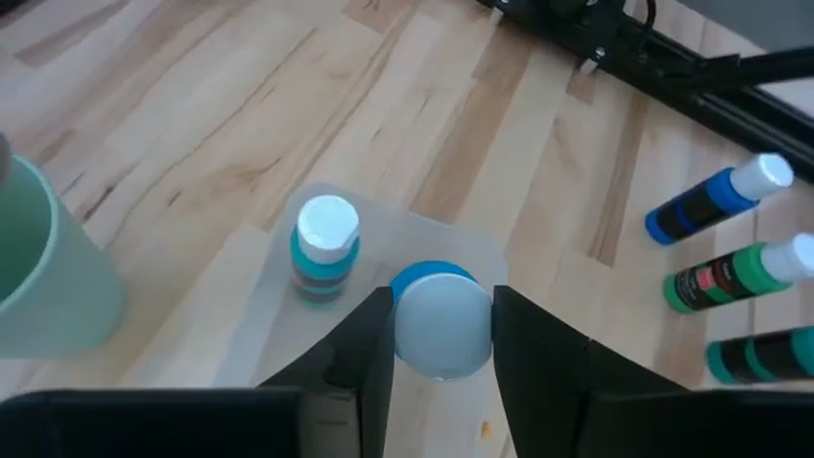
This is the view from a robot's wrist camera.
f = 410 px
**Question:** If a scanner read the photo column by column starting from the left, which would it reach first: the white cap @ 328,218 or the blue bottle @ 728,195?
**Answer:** the white cap

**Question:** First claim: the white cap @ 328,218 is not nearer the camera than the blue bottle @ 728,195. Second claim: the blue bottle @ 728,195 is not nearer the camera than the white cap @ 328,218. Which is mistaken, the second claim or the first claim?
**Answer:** the first claim

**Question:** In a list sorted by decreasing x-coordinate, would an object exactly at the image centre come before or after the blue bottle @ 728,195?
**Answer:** after

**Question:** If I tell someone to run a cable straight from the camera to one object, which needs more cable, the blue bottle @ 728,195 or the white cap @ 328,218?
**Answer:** the blue bottle

